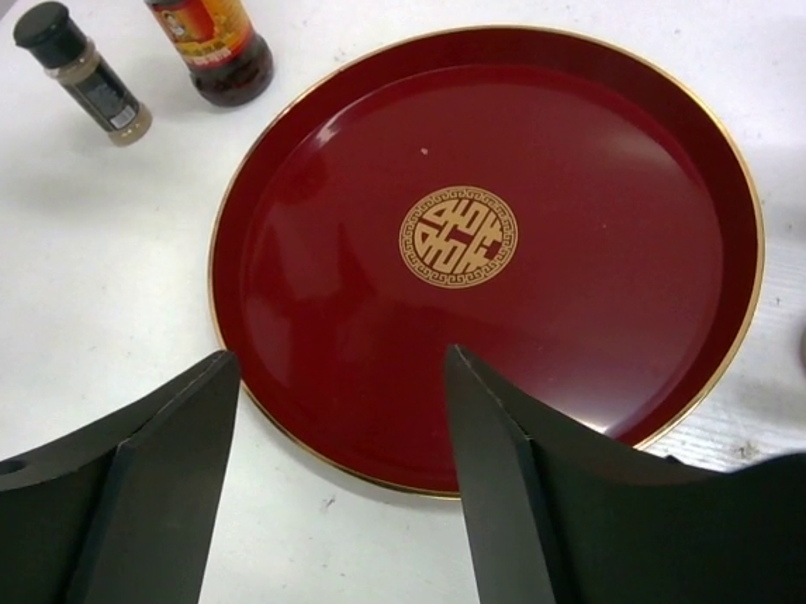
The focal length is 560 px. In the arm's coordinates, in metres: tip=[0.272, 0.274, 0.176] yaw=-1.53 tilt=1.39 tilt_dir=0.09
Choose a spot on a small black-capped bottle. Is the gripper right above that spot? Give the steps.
Small black-capped bottle: pixel (69, 58)
Going straight down, the gripper lands at: (427, 470)
Error right in the image ≈ -0.215 m
Error up in the image ≈ 0.272 m
Image right, in the arm's axes = (cos(yaw), sin(yaw)) = (cos(-1.53), sin(-1.53)) = (0.041, -0.999)
Image up, in the arm's axes = (-sin(yaw), cos(yaw)) = (0.999, 0.041)
Move = error right · image right + error up · image up = -0.215 · (0.041, -0.999) + 0.272 · (0.999, 0.041) = (0.263, 0.226) m
Target = tip + move = (0.272, 0.274) + (0.263, 0.226) = (0.535, 0.500) m
Distance to move = √(0.263² + 0.226²) = 0.347 m
Lined up (within 0.02 m)? 0.347 ≥ 0.02, so no
